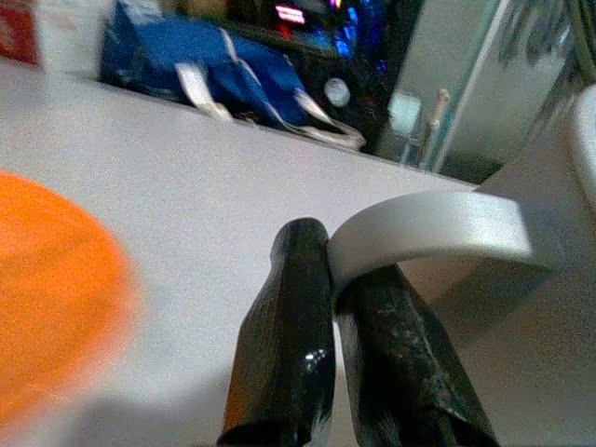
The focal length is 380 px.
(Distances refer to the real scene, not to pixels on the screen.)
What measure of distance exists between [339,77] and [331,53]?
0.061m

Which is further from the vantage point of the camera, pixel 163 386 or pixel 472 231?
pixel 163 386

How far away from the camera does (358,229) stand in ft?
0.243

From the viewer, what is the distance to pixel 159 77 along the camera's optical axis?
26.35 inches

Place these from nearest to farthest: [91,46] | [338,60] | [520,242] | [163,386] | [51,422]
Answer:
[520,242]
[51,422]
[163,386]
[91,46]
[338,60]

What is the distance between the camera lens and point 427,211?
68 millimetres

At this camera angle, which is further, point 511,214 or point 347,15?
point 347,15

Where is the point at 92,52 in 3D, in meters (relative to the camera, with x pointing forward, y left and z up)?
(0.715, 0.402, 0.324)

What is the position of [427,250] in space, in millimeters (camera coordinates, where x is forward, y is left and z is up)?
(66, -22, -5)

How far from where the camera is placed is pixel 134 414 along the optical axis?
15.0cm

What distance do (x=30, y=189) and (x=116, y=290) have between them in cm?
12.3

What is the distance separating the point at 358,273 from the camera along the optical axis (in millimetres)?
70

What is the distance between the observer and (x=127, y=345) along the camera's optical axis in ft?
0.584

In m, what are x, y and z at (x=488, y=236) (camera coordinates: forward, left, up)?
(0.065, -0.033, -0.003)

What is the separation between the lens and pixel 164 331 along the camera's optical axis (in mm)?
191

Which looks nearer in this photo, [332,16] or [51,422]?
[51,422]

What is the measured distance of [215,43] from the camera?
0.668 m

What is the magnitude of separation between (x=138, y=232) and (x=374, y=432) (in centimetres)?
24.0

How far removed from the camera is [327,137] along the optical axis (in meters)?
0.653

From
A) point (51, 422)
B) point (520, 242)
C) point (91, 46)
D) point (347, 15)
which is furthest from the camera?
point (347, 15)

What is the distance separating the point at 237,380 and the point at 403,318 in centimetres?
2.9

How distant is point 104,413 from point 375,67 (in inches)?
39.42

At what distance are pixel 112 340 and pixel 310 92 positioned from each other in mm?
754
